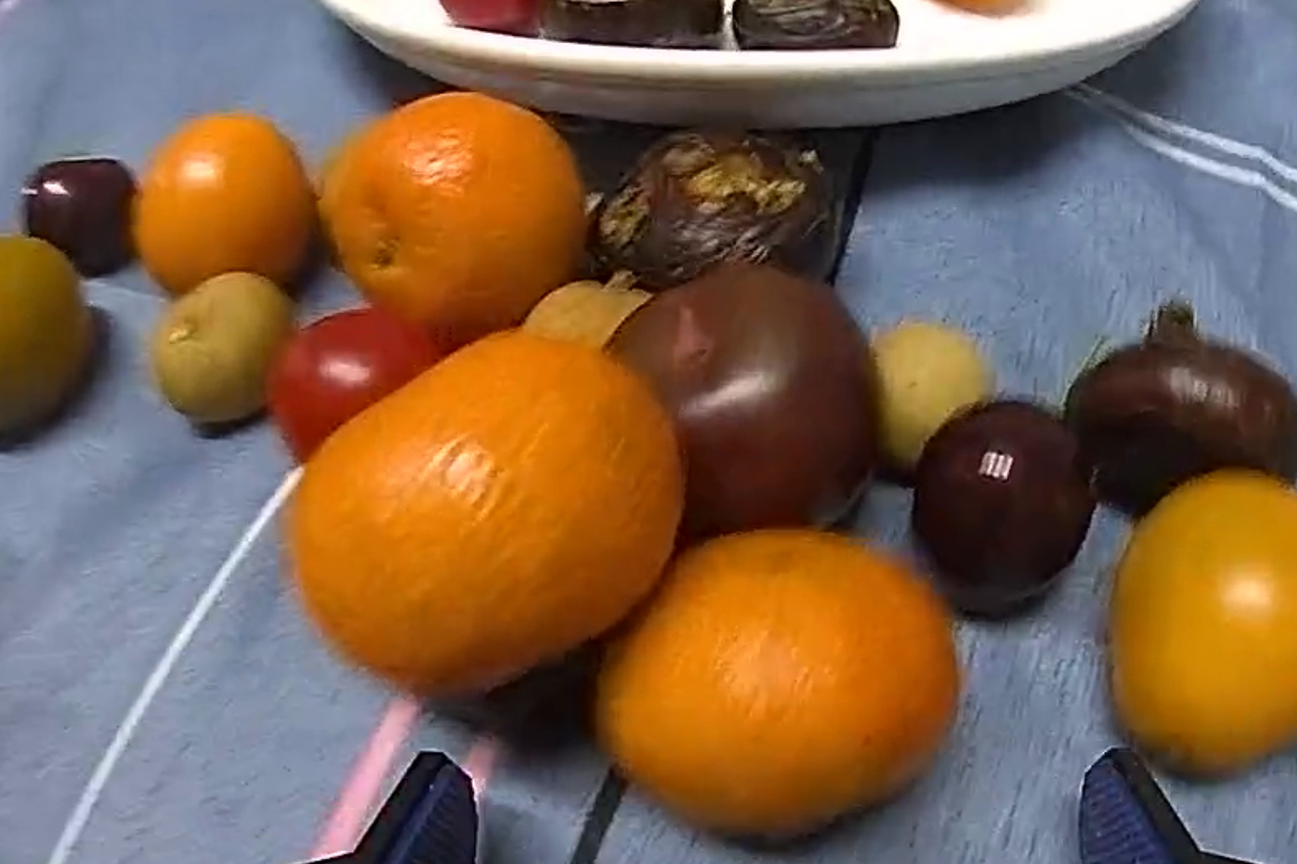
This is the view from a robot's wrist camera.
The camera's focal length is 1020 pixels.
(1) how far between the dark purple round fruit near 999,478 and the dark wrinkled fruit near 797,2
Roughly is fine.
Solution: Approximately 5 in
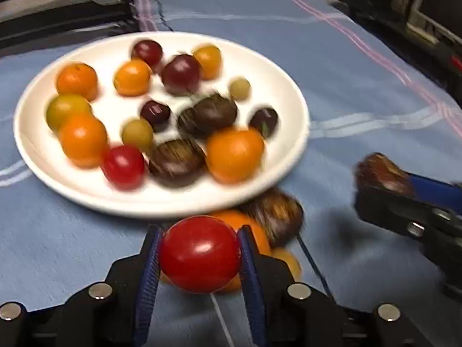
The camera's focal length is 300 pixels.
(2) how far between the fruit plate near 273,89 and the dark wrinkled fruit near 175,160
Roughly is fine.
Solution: Approximately 6 in
